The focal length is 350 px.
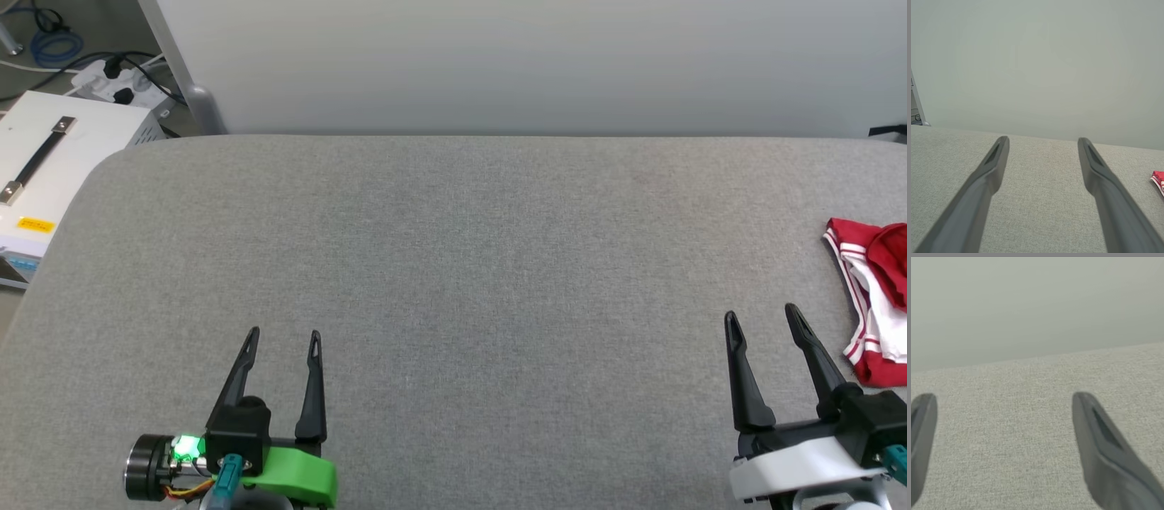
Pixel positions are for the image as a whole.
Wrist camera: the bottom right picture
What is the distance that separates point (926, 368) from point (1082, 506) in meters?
0.574

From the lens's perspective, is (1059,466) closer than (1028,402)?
Yes

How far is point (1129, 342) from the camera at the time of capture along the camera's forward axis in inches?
28.79

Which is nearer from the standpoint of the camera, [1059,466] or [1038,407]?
[1059,466]

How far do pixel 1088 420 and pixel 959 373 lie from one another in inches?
14.79

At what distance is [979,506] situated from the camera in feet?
0.839

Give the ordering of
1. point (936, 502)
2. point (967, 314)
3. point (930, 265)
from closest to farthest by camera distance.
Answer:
point (936, 502)
point (930, 265)
point (967, 314)

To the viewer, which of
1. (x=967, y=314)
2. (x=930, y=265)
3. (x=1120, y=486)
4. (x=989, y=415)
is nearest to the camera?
(x=1120, y=486)

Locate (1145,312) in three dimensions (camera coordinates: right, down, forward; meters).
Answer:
(0.209, -0.140, 0.701)

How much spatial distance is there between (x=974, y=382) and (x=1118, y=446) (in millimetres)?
350

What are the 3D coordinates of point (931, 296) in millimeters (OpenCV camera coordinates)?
(-208, -174, 653)

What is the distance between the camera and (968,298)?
0.660 meters

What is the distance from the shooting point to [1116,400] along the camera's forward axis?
354 mm

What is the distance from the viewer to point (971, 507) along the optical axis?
0.837 feet

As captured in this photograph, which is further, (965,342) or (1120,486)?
(965,342)

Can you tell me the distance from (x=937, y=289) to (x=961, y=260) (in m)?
0.076

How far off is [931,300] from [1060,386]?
1.297 feet

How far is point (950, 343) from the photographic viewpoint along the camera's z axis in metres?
0.709

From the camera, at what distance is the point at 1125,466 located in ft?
0.264

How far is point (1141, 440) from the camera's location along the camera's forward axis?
301 mm

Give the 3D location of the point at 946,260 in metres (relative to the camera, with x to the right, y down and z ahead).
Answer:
(-0.169, -0.230, 0.618)

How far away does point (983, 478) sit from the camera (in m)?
0.277

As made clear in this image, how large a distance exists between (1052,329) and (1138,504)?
0.647 metres
